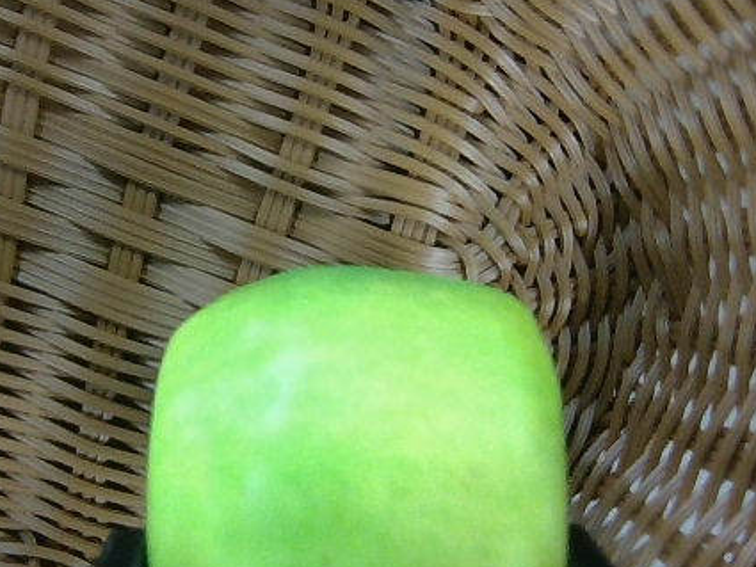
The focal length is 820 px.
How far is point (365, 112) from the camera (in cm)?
19.6
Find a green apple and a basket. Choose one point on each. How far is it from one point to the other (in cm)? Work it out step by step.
Green apple: pixel (356, 523), depth ~ 12.9 cm
Basket: pixel (48, 91), depth ~ 19.5 cm
Gap across the image ~ 10.6 cm
Depth gap = 19.5 - 12.9 = 6.6 cm
Distance = sqrt(gap across the image**2 + depth gap**2) = sqrt(10.6**2 + 6.6**2) = 12.5 cm
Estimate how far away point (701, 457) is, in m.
0.180
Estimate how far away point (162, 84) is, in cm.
19.6
